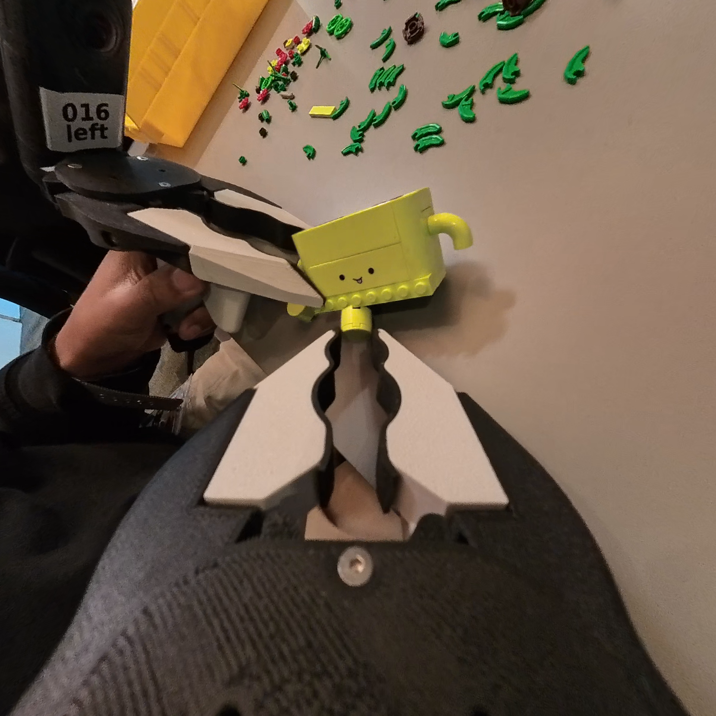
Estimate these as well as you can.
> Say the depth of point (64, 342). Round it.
Close to 0.20 m.
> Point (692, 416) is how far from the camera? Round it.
About 0.10 m from the camera.
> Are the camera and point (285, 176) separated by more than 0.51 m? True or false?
False.
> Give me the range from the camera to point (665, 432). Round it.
0.10 m from the camera.
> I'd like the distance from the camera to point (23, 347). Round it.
Roughly 3.36 m.
